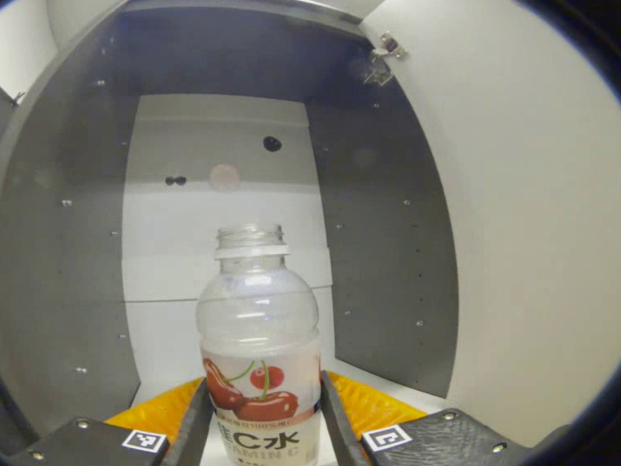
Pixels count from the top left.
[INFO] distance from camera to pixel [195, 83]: 411 millimetres.
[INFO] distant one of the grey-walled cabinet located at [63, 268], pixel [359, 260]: Pixel [359, 260].
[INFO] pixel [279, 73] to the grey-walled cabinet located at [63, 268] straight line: 497 millimetres.
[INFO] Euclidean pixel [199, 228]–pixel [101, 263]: 183 millimetres.
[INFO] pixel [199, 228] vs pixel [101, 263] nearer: Pixel [101, 263].
